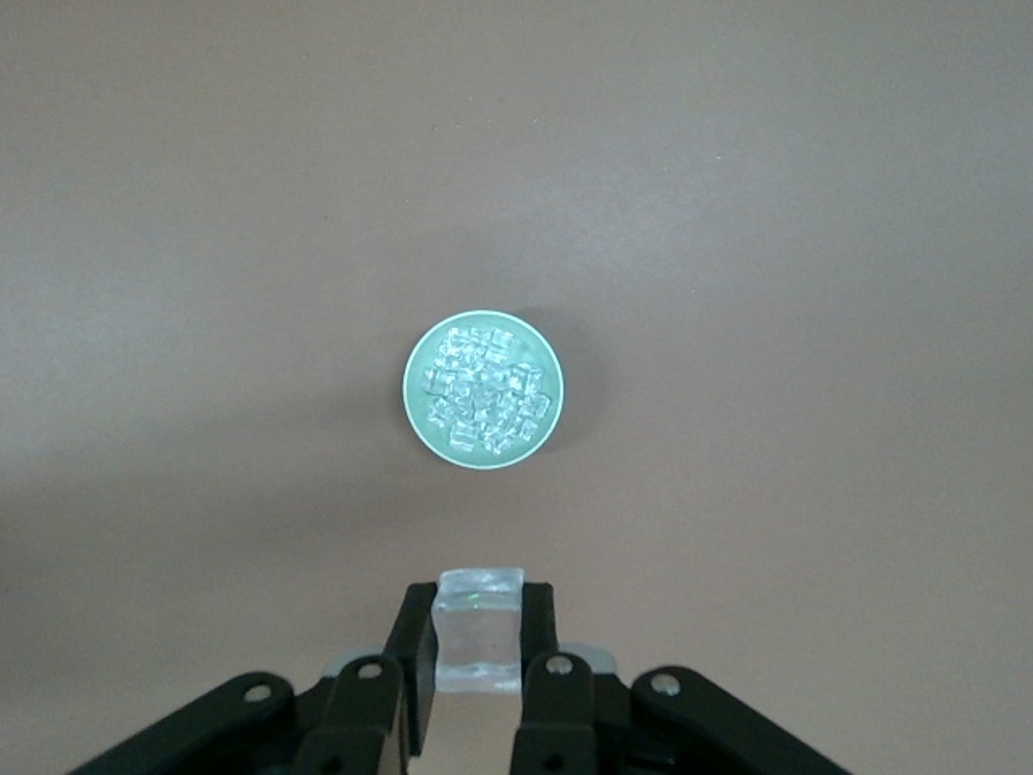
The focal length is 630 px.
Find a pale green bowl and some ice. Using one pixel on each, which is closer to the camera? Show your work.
Pale green bowl: pixel (533, 347), depth: about 54.3 cm
Ice: pixel (475, 612), depth: about 14.1 cm
Depths: 14.1 < 54.3
Closer: ice
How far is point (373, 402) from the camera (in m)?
0.577
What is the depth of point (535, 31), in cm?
52.6
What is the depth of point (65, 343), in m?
0.572
